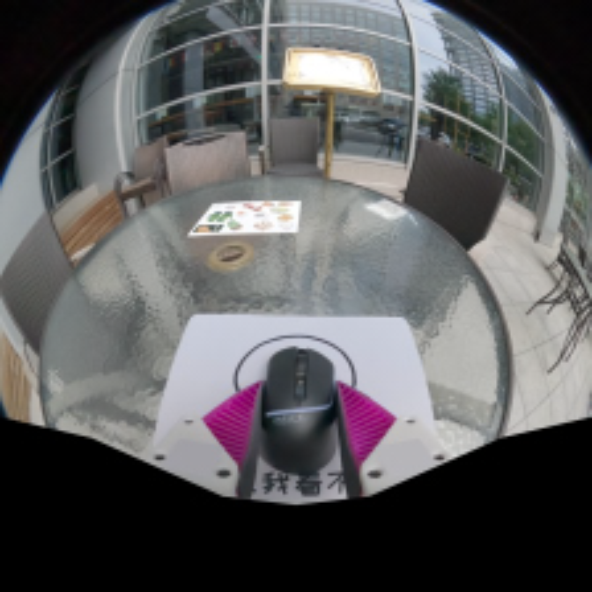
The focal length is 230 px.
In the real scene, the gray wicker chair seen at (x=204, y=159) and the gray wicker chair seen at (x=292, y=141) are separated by 131.8 cm, point to point.
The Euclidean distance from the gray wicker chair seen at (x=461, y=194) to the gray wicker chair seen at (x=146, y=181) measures 282.7 cm.
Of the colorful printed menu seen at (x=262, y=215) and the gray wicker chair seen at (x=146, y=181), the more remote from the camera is the gray wicker chair.
